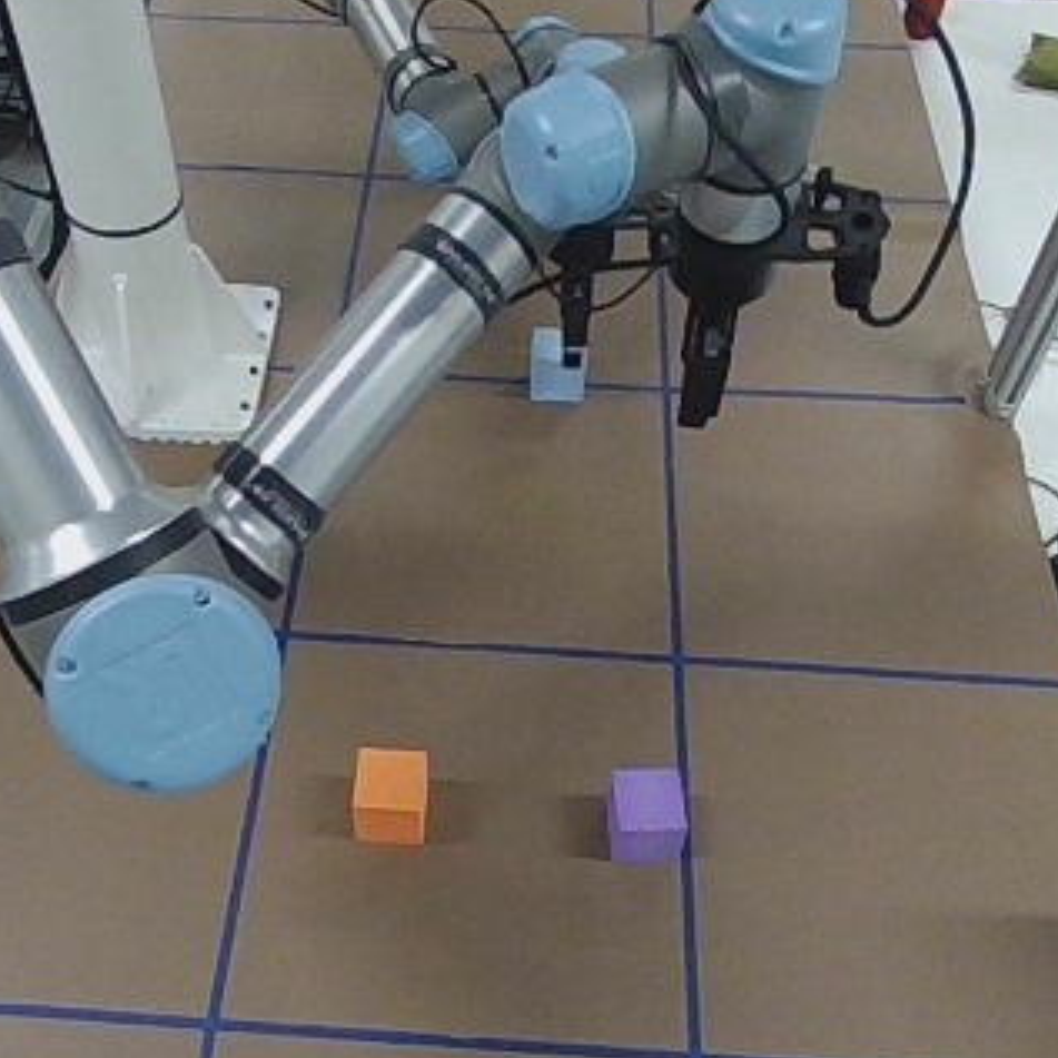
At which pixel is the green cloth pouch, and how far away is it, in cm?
(1052, 61), 201.8 cm
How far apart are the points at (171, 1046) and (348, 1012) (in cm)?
14.6
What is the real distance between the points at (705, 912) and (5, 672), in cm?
71.1
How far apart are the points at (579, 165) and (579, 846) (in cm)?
62.2
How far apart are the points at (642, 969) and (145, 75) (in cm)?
94.3
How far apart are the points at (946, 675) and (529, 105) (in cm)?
78.2
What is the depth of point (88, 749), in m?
0.613
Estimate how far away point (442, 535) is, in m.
1.326
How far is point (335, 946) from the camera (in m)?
1.059
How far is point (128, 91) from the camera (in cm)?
116.4
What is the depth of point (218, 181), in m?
1.696
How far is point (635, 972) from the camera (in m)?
1.044
